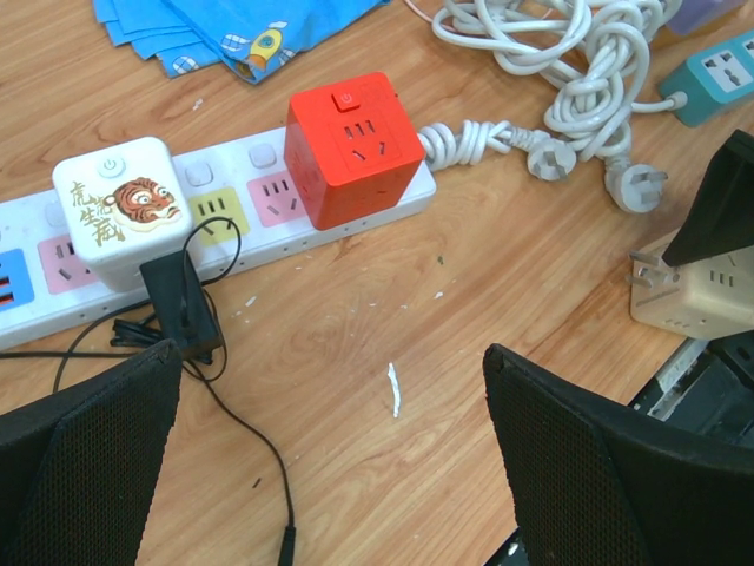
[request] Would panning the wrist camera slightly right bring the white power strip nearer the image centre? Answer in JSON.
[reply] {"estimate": "no"}
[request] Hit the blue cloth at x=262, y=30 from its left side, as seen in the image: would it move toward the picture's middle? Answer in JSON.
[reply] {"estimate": "yes"}
